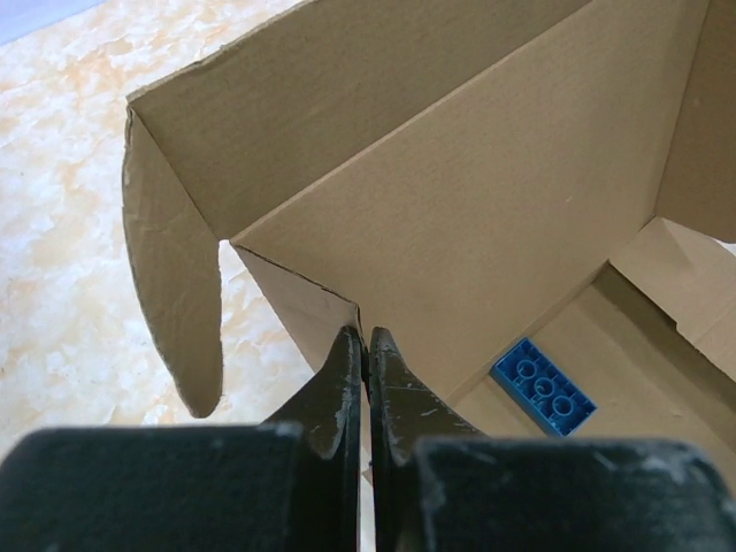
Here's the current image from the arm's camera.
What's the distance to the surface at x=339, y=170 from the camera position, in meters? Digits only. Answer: 0.163
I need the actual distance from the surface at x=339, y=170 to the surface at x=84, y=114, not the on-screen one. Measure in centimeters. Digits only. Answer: 43.7
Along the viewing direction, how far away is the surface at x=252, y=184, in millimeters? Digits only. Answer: 150
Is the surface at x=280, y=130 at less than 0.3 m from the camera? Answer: Yep
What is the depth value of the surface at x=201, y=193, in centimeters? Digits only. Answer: 14.2
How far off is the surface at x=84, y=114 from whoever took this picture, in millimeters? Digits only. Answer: 484
